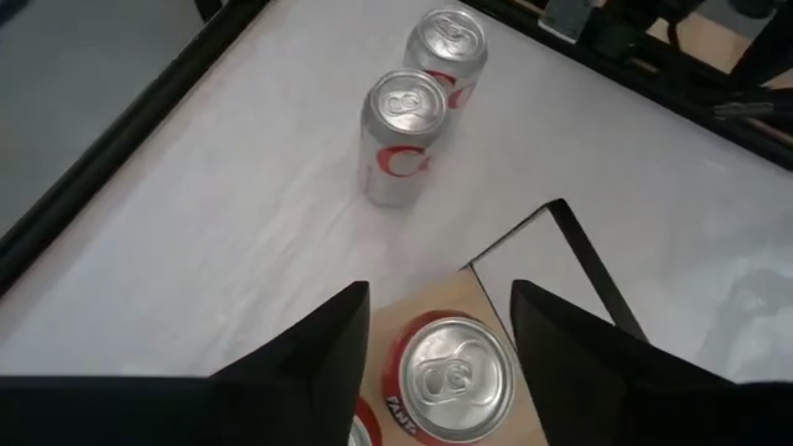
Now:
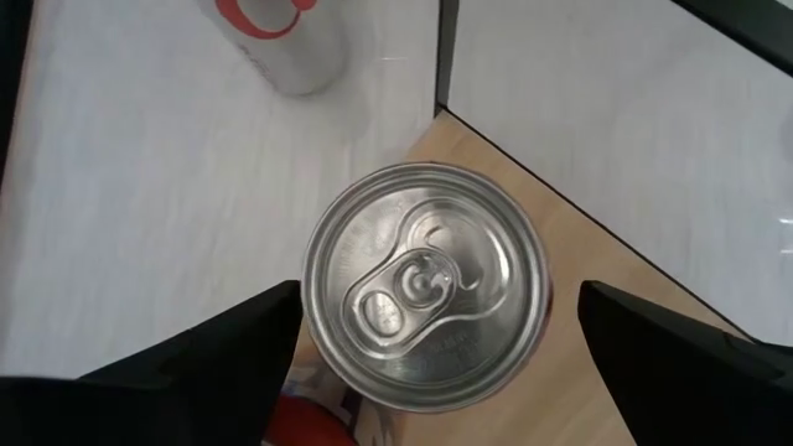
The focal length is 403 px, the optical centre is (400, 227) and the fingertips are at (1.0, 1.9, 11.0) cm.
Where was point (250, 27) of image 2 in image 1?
[385, 166]
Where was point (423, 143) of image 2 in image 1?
[446, 279]
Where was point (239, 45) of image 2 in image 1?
[368, 166]
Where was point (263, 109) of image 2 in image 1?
[347, 198]
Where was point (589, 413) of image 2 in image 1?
out of view
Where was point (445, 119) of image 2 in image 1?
[469, 273]
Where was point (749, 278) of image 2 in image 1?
out of view
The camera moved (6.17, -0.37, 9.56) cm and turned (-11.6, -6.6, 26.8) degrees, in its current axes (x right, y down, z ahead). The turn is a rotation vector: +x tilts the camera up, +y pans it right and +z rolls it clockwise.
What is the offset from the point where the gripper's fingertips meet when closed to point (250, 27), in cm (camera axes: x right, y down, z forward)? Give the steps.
In image 1: (385, 166)
Lens distortion: small
Corrected for the turn = (385, 166) rotated by (11.6, 6.6, -26.8) degrees = (384, 85)
Parallax in x = 384 − 250 = 134 px
Pixels from centre = 384 − 400 = -16 px
Depth = (focal length × move right − pixels from centre × move ahead) / parallax = (403 × 6.17 − (-16) × 9.56) / 134 = (2486.51 − (-152.96)) / 134 = 2639.47 / 134 = 19.7 cm
Right of the camera = (x − centre x) × depth / focal length = (250 − 400) × 19.7 / 403 = -7.3 cm
Down from the camera = (y − centre y) × depth / focal length = (27 − 227) × 19.7 / 403 = -9.8 cm
Offset = (right, down, depth) − fingertips = (-7.3, -9.8, 19.7) − (1.0, 1.9, 11.0) = (-8.3, -11.7, 8.7) cm
Is that point where the fingertips would close? no
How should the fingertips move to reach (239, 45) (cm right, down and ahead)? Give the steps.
In image 1: (368, 166)
Lens distortion: small
Corrected for the turn = (368, 166) rotated by (11.6, 6.6, -26.8) degrees = (368, 94)
Parallax in x = 368 − 239 = 129 px
Pixels from centre = 368 − 400 = -32 px
Depth = (focal length × move right − pixels from centre × move ahead) / parallax = (403 × 6.17 − (-32) × 9.56) / 129 = (2486.51 − (-305.92)) / 129 = 2792.43 / 129 = 21.6 cm
Right of the camera = (x − centre x) × depth / focal length = (239 − 400) × 21.6 / 403 = -8.6 cm
Down from the camera = (y − centre y) × depth / focal length = (45 − 227) × 21.6 / 403 = -9.8 cm
Offset = (right, down, depth) − fingertips = (-8.6, -9.8, 21.6) − (1.0, 1.9, 11.0) = (-9.6, -11.7, 10.6) cm
Is that point where the fingertips would close? no
